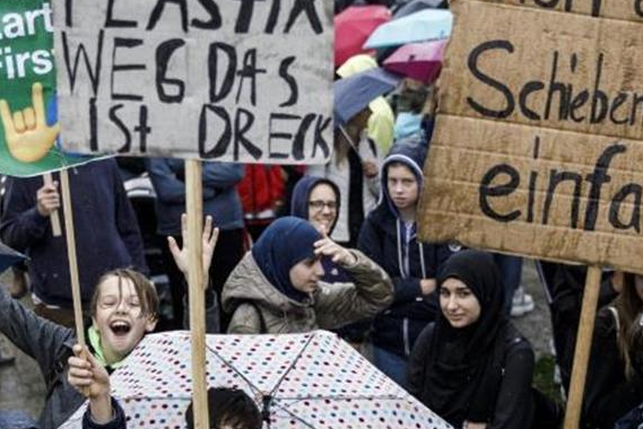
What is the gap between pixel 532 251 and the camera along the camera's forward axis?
2.85 meters

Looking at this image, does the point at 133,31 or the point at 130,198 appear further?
the point at 130,198

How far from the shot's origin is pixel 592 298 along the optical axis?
2.79 metres

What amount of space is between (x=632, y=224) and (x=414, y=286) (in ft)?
9.31

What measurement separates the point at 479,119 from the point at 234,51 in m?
0.55

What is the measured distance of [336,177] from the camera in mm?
7616

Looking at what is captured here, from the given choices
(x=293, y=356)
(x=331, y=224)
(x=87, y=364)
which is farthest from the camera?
(x=331, y=224)

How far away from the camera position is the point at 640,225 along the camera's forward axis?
2.85 metres

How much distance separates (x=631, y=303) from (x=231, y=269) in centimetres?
281

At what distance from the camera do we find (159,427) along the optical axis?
3.95 meters

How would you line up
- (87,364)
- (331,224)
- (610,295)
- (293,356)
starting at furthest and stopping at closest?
(331,224) → (610,295) → (293,356) → (87,364)

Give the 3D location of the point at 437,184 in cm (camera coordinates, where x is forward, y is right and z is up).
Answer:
(285, 23, 6)

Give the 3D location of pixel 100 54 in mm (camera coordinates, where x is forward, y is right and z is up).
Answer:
(3040, -483, 349)

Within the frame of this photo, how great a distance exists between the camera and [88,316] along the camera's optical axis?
19.0ft

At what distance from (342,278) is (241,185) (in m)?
2.09

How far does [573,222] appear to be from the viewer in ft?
9.38

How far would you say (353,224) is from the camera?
7.72 meters

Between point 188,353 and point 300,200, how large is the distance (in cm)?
248

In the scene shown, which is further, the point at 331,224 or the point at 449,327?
the point at 331,224

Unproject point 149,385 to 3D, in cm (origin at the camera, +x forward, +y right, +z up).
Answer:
(399, -49, -49)

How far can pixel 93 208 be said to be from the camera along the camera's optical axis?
6095 mm

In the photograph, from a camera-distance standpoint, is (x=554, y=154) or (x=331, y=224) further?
(x=331, y=224)

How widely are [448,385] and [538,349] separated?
3.00 m
